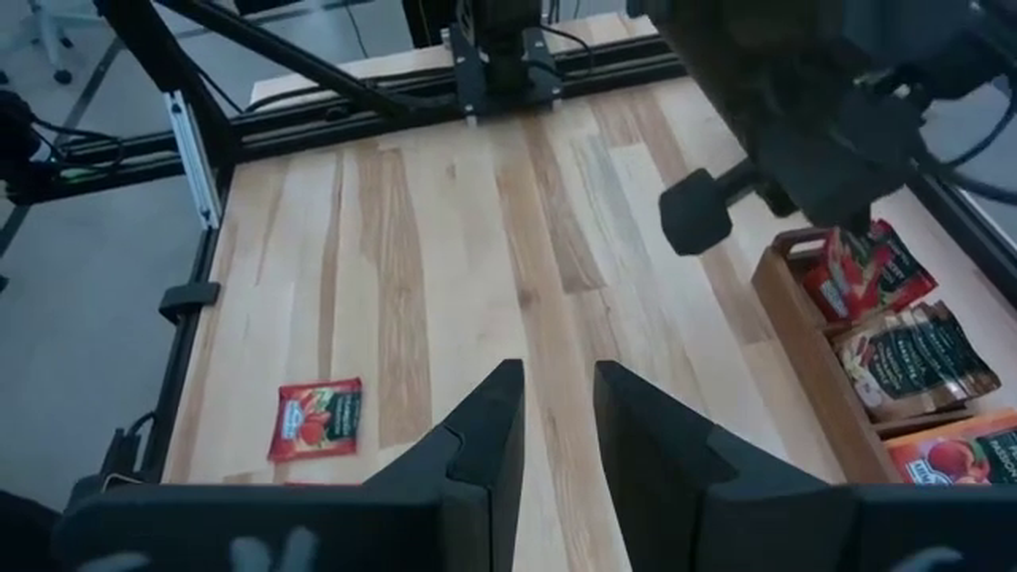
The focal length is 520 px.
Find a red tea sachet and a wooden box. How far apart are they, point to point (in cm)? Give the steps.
Red tea sachet: at (320, 405), depth ≈ 43.9 cm
Wooden box: at (855, 436), depth ≈ 34.8 cm
Gap in the image plane ≈ 39.7 cm
Depth gap = 43.9 - 34.8 = 9.1 cm
Distance = √(gap in the image plane² + depth gap²) = √(39.7² + 9.1²) = 40.7 cm
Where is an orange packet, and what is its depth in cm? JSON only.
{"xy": [958, 453], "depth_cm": 31.4}
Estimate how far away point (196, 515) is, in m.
0.035
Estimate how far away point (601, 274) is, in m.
0.491
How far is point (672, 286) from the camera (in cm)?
47.4
